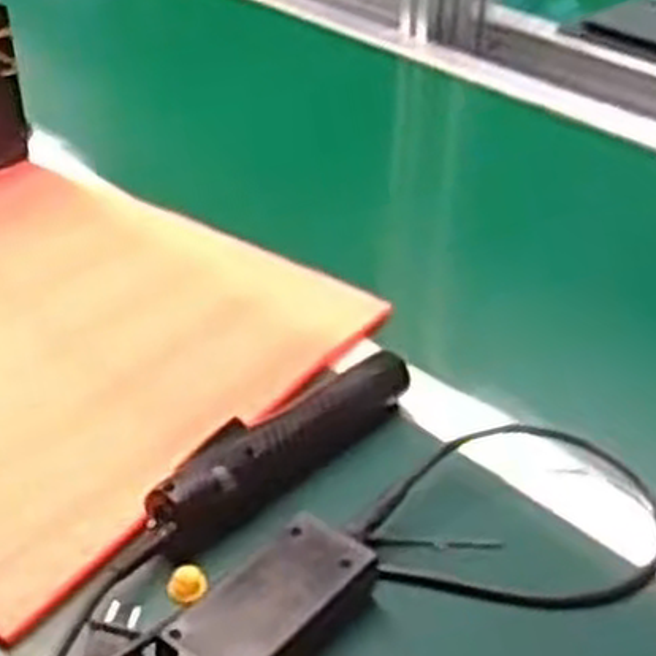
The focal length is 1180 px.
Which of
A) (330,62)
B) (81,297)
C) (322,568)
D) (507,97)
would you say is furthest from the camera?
(330,62)

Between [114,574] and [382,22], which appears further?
[382,22]

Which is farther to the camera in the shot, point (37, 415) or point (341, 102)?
point (341, 102)

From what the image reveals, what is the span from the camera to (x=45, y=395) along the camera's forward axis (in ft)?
2.53

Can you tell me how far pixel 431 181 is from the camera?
1.37 m

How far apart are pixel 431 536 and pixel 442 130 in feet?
2.47

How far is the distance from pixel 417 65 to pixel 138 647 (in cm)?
89.2

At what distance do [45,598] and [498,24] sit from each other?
0.96m

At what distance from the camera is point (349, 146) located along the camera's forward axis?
146.3cm

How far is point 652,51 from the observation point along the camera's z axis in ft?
4.28

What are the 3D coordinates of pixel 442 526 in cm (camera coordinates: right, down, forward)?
(6.4, 11.1, 66.5)

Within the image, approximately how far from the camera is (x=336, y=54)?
1.42 meters

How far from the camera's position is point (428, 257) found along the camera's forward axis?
1.42m

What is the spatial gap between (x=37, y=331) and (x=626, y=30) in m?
0.82

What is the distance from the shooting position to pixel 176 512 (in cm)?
63.9

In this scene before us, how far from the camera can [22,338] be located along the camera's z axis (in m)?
0.81

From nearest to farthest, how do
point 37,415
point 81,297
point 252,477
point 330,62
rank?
point 252,477, point 37,415, point 81,297, point 330,62

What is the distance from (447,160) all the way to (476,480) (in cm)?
70.6

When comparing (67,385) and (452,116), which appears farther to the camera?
(452,116)

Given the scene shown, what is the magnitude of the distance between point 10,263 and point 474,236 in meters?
0.63

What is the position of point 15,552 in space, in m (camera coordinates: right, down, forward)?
(-0.171, 0.122, 0.627)

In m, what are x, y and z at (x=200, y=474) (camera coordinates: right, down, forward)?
(-0.071, 0.081, 0.650)

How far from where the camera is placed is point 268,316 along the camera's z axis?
0.83 m
